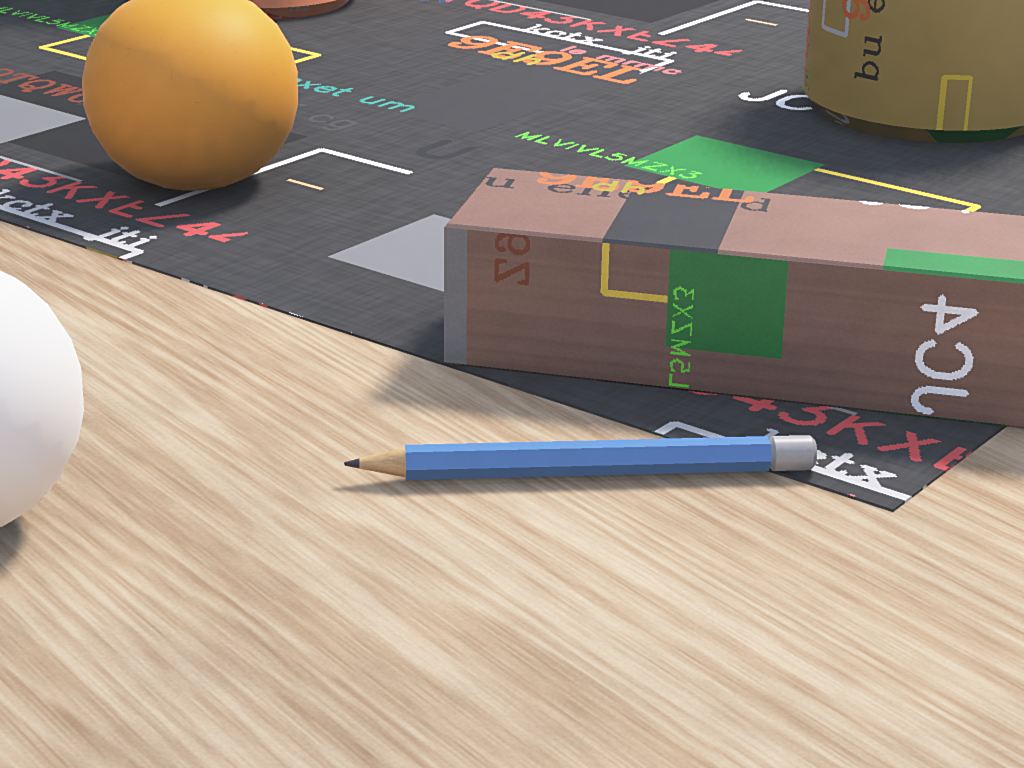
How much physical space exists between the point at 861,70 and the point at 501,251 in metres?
0.230

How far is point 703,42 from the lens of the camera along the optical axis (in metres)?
0.790

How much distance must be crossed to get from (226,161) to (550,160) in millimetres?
109

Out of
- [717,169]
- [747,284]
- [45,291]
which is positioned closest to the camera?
[747,284]

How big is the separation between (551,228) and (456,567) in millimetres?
106

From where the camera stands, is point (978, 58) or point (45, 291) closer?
point (45, 291)

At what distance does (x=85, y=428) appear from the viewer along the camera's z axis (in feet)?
1.538

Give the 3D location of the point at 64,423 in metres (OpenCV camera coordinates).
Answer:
(-0.088, 0.008, 0.406)

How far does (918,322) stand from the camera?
18.50 inches

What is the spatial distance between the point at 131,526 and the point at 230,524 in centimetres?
2.0

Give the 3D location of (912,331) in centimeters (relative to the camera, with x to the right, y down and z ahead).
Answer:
(9.1, -1.2, 47.1)

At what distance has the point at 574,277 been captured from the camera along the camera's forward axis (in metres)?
0.486

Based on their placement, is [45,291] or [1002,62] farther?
[1002,62]

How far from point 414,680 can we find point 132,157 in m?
0.271

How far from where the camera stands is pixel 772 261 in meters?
0.473

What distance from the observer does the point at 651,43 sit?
0.788m

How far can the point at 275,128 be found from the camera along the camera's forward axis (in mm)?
604

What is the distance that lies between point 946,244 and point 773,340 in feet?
0.151

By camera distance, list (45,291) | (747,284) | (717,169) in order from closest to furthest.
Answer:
(747,284), (45,291), (717,169)

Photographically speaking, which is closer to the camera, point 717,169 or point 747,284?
point 747,284

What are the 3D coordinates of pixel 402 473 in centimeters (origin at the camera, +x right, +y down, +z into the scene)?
(-2.3, 1.9, 44.3)

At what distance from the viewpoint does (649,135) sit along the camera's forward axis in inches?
26.73

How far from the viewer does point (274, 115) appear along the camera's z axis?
601mm
